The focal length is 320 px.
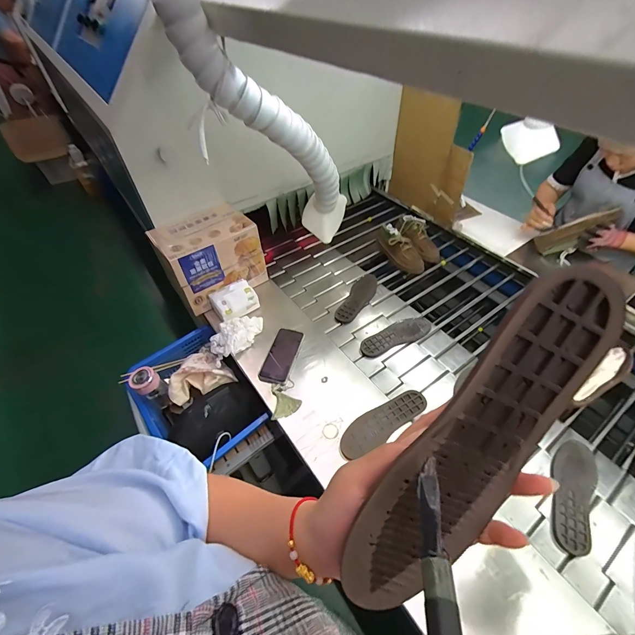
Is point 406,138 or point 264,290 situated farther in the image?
point 406,138

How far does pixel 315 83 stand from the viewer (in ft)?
2.594

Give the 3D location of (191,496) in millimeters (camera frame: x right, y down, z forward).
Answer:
(-118, 167, 299)

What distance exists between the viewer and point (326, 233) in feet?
3.605

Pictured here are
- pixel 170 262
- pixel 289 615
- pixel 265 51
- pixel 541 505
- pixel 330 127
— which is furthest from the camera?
pixel 330 127

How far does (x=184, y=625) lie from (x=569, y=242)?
55.24 inches

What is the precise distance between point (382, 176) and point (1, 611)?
1574 mm

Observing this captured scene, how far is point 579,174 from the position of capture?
3.941 ft

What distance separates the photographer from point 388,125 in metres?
1.220

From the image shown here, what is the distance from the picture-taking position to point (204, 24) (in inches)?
21.61

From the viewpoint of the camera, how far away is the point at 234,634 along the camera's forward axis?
190mm

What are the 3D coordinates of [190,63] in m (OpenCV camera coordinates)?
(-0.241, -0.479, 0.603)

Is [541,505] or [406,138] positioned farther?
[406,138]

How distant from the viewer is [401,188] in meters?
1.465

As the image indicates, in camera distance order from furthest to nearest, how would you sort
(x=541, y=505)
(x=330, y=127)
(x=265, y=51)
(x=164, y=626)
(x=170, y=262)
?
(x=330, y=127)
(x=170, y=262)
(x=541, y=505)
(x=265, y=51)
(x=164, y=626)

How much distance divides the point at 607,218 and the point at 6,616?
4.920 ft

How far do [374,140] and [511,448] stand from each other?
130.3 cm

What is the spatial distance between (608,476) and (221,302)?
1031 millimetres

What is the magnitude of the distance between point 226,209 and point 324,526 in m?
0.990

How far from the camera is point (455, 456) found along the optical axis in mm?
193

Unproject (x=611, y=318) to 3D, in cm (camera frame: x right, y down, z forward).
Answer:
(15.6, 0.1, 17.1)

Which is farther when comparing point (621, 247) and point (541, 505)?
point (621, 247)

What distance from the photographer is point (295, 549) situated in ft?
0.766
